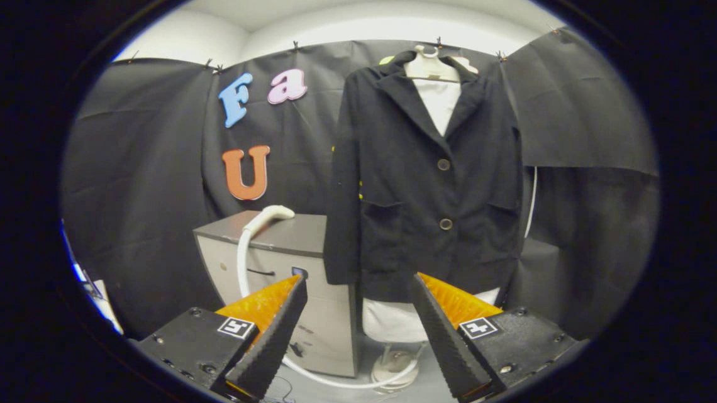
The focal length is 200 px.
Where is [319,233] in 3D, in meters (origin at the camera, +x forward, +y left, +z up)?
(0.524, 0.104, -0.097)

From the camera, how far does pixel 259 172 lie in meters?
0.865

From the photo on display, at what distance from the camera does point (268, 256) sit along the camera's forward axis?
1.412ft

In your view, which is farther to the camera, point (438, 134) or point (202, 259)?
point (202, 259)

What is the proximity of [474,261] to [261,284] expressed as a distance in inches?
20.52

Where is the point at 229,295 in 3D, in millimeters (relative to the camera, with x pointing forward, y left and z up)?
(522, 453, -377)

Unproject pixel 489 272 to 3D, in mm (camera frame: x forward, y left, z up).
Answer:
(347, -282, -179)

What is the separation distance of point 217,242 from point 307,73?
0.909 metres

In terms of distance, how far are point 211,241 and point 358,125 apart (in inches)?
21.51

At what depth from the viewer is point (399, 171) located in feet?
1.215

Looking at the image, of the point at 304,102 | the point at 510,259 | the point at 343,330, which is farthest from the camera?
the point at 304,102

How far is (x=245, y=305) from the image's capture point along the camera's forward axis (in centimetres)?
8.8

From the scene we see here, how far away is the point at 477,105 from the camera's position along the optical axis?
33.6 centimetres

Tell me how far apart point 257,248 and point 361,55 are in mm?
1016

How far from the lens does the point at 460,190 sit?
1.181ft

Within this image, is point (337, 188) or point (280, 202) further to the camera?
point (280, 202)

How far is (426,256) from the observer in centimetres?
36.5

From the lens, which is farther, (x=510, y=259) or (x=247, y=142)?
(x=247, y=142)

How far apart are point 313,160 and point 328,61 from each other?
0.588m

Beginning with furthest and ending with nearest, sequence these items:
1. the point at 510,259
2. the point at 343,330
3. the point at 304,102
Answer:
the point at 304,102 → the point at 343,330 → the point at 510,259

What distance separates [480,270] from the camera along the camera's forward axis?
1.151 feet

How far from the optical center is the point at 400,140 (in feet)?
1.209

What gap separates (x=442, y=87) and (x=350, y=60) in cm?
65.3
